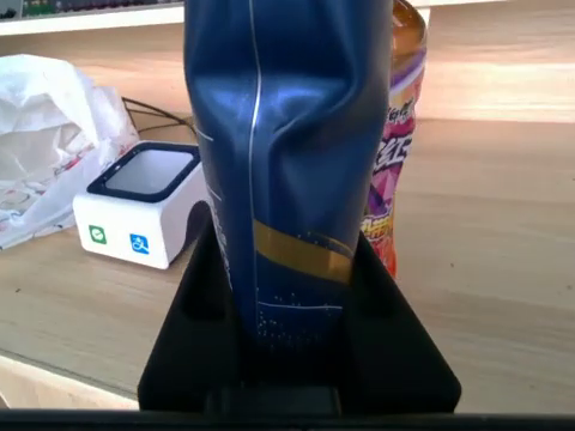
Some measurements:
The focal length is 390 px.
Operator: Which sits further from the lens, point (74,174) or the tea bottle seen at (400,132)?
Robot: Point (74,174), by depth.
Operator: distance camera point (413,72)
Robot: 18.5 cm, roughly.
